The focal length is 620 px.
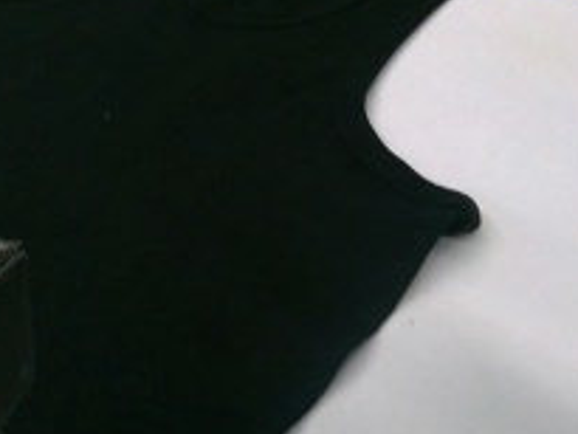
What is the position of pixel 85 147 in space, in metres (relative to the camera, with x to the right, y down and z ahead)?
(-0.097, -0.033, 0.288)

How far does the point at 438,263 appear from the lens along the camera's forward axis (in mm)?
234

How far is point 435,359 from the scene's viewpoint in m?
0.208

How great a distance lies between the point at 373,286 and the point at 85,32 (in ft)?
0.793

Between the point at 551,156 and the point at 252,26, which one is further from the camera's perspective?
the point at 252,26

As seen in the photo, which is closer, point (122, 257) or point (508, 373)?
point (508, 373)

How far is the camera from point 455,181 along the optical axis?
262 mm

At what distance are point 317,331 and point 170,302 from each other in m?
0.055

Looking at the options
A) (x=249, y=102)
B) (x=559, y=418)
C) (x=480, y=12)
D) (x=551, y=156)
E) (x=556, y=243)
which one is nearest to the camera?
(x=559, y=418)

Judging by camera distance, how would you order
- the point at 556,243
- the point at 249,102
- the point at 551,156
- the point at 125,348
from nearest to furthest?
the point at 125,348
the point at 556,243
the point at 551,156
the point at 249,102

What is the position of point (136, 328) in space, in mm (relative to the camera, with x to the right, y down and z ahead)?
(-55, 40, 218)

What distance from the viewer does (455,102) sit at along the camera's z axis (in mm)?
297

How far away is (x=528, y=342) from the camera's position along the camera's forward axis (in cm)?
20.9

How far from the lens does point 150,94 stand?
0.312 metres

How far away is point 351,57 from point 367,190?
0.319ft

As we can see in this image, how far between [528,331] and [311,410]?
79 millimetres

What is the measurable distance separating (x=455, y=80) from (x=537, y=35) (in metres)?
0.060

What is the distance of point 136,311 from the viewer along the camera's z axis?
0.734ft

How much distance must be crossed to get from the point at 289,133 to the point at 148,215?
0.076 m

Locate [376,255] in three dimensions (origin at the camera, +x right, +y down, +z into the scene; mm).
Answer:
(33, 15, 235)

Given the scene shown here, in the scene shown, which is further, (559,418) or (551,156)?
(551,156)

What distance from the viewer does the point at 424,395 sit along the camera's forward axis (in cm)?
19.9

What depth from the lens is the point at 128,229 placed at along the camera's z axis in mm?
252
